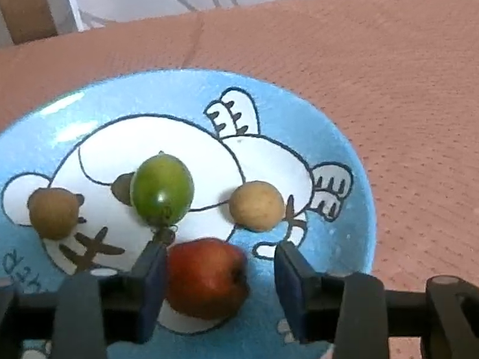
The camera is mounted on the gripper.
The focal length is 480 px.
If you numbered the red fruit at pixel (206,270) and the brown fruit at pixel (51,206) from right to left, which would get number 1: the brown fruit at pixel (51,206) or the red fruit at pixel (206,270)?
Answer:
The red fruit.
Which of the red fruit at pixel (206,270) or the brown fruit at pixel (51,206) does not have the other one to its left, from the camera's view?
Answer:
The brown fruit.
